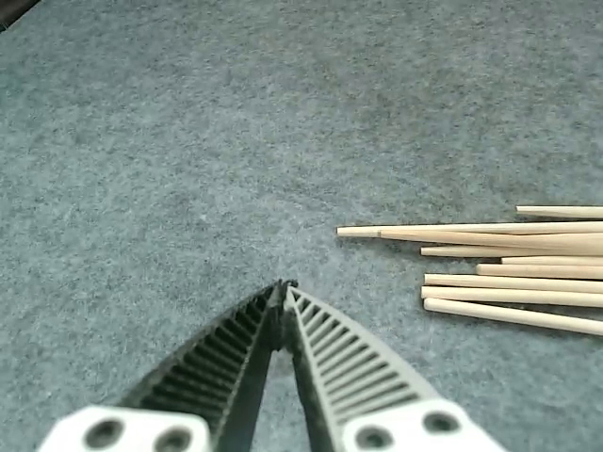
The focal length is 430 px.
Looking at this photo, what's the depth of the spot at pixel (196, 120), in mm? about 274 mm
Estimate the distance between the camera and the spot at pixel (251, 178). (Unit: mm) about 244 mm
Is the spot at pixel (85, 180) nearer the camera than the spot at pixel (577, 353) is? no
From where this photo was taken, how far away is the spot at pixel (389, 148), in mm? about 246 mm
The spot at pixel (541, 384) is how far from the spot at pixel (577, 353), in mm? about 22 mm
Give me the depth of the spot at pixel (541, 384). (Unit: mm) about 175 mm
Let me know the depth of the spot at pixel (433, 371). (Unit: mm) about 180 mm
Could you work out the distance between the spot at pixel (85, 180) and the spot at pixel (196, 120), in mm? about 76 mm
